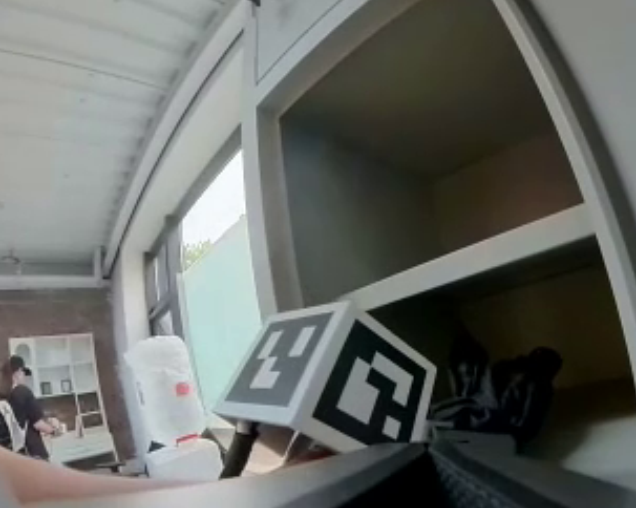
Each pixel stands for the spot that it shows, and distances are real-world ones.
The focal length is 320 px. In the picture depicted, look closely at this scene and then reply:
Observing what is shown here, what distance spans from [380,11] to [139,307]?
396.1 cm

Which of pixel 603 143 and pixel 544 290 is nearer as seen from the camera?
pixel 603 143

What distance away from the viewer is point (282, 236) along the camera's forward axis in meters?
0.30

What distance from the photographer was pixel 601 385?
1.072 feet

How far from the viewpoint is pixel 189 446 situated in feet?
4.00

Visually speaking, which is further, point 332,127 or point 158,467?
point 158,467

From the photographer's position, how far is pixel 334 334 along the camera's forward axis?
0.478 feet

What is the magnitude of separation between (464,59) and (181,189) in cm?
274.4

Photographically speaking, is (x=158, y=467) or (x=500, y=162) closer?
(x=500, y=162)

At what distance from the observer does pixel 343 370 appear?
0.458 feet

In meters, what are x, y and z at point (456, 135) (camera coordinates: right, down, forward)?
(0.198, -0.185, 0.435)

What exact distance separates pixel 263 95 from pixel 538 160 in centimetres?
44.6

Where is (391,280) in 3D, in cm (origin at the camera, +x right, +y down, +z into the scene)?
(5.7, 2.1, 24.7)

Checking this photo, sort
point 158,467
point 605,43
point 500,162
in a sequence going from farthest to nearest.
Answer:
1. point 158,467
2. point 500,162
3. point 605,43

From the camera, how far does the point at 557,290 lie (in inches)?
16.17

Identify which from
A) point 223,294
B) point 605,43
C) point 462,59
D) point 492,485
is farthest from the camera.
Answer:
point 223,294

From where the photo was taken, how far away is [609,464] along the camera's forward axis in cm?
15.6

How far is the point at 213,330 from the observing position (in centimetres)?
232.5

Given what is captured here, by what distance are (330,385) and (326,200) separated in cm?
25.0

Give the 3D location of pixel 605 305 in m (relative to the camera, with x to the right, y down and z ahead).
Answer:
(0.431, 0.072, 0.346)

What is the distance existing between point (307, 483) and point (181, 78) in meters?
2.23

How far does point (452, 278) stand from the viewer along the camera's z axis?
0.675 feet

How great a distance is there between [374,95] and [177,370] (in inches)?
55.46
